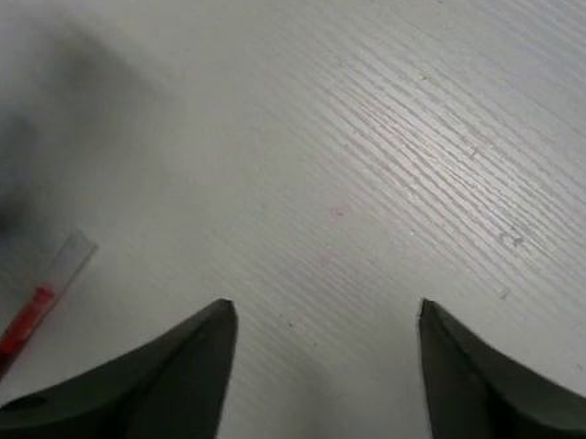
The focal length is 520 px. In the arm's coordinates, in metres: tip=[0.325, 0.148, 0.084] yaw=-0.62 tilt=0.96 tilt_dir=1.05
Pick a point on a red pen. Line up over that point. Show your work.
Red pen: pixel (78, 249)
Spot straight below the gripper: (358, 306)
Error right in the picture ≈ -0.131 m
Error up in the picture ≈ 0.025 m
Picture right, in the arm's axes = (cos(yaw), sin(yaw)) = (cos(-0.62), sin(-0.62)) = (0.814, -0.581)
Picture up, in the arm's axes = (-sin(yaw), cos(yaw)) = (0.581, 0.814)
Move = error right × picture right + error up × picture up = -0.131 × (0.814, -0.581) + 0.025 × (0.581, 0.814) = (-0.092, 0.096) m
Goal = tip + move = (0.325, 0.148) + (-0.092, 0.096) = (0.233, 0.244) m
Length of the move = √((-0.092)² + 0.096²) = 0.133 m
Lined up to begin with (within 0.02 m)? 0.133 ≥ 0.02, so no
